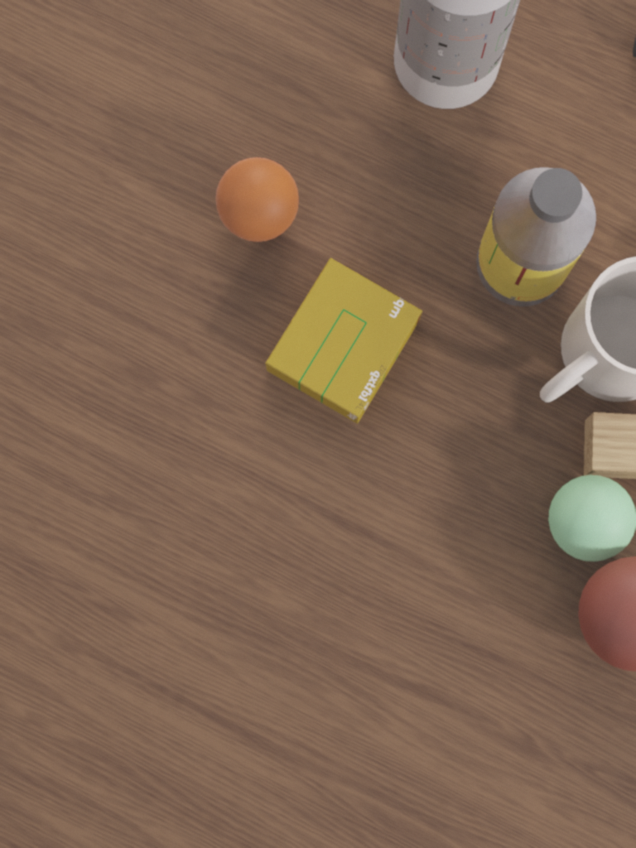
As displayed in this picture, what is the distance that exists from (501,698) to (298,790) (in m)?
0.148

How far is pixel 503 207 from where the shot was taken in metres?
0.903

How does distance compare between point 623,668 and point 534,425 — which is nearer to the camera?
point 623,668

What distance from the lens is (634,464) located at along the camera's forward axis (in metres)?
0.959

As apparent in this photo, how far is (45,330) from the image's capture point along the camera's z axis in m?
1.006

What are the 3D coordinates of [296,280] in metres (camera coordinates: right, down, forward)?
(-0.015, -0.100, 1.012)

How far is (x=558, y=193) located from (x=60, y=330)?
360 millimetres

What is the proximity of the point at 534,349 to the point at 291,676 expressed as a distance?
0.917 ft

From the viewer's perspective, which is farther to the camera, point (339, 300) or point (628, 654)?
point (339, 300)

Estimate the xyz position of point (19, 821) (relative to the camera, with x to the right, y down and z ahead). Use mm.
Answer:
(-196, 261, 952)

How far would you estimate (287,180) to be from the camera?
0.977 m

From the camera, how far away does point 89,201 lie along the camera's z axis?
102.2 centimetres

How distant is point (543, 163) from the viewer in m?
1.026

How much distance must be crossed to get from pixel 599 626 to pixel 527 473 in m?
0.125

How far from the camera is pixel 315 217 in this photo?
1.020 metres

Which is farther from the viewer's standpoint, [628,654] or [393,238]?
[393,238]

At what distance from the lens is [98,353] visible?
1.004 m

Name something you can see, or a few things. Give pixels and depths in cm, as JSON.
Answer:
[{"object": "mug", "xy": [609, 333], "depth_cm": 100.2}, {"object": "box", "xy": [343, 340], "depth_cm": 97.7}]
